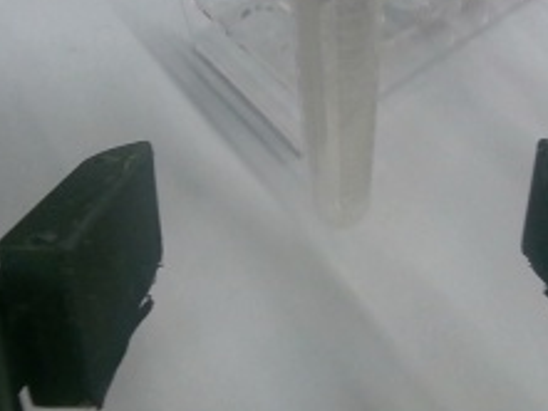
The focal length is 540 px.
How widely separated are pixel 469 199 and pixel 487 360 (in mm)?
56

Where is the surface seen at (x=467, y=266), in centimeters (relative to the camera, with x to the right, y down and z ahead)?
(6.4, 2.0, 17.5)

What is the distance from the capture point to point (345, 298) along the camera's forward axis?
174 mm

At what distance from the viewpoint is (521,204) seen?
0.185m

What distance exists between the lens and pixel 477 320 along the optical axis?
166 millimetres

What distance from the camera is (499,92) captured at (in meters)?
0.210

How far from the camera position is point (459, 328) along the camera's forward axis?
16.5cm

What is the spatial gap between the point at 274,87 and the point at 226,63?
0.026 meters

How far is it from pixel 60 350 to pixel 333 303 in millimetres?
111

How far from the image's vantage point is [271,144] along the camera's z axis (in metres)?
0.207

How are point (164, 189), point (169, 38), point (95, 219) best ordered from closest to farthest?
point (95, 219), point (164, 189), point (169, 38)

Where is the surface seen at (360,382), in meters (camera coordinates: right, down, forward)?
(0.026, 0.052, 0.161)

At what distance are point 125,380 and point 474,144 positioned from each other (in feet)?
0.477

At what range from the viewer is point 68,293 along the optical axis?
0.071 metres

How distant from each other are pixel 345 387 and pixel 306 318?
0.079ft

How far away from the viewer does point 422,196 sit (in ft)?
0.623

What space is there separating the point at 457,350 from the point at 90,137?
156mm

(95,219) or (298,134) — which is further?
(298,134)

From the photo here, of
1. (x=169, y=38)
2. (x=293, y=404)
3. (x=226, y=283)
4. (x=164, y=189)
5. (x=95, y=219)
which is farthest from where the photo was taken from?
(x=169, y=38)

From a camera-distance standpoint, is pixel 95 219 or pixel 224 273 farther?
pixel 224 273

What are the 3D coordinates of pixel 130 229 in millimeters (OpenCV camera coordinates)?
(-23, 4, 89)

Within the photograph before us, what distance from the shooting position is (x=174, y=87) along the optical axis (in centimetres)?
22.7
